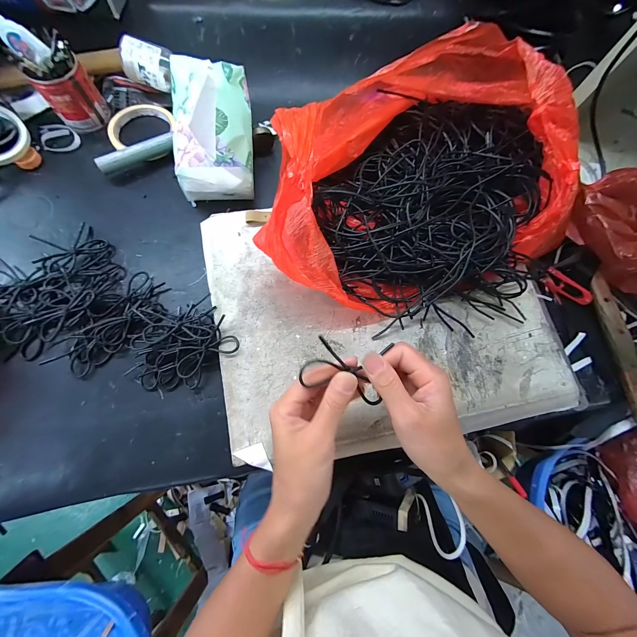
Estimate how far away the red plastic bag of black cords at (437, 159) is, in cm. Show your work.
Opposite edges: (277, 183), (579, 181)
Physical size: about 34.3 cm
Size in pixels = sqrt((579 - 277)^2 + (183 - 181)^2) = 302 px
Focal length: about 270 px
Depth = focal length * physical size / size in pixels = 270 * 34.3 / 302 = 30.7 cm
